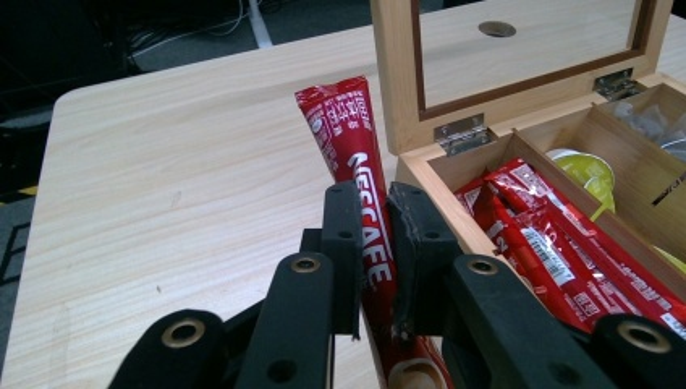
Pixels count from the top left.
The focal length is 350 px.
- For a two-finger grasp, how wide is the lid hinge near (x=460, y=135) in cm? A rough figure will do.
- 2 centimetres.
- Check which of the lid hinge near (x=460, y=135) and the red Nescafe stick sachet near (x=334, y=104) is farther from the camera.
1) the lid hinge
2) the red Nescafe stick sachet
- 1
